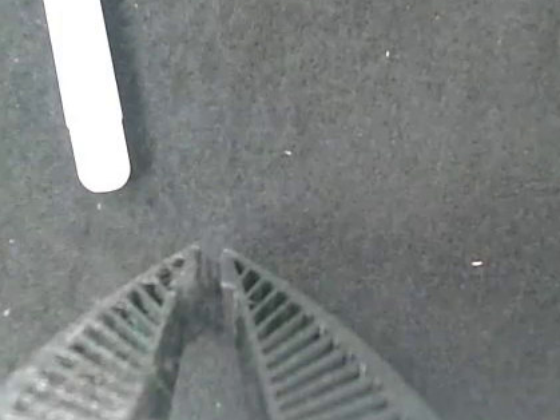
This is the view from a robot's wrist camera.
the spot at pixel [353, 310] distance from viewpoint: 0.14 metres
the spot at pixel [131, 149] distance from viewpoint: 0.14 metres
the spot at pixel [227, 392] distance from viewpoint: 0.14 metres
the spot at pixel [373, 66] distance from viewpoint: 0.14 metres
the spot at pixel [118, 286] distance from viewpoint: 0.14 metres
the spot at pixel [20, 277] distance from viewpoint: 0.15 metres
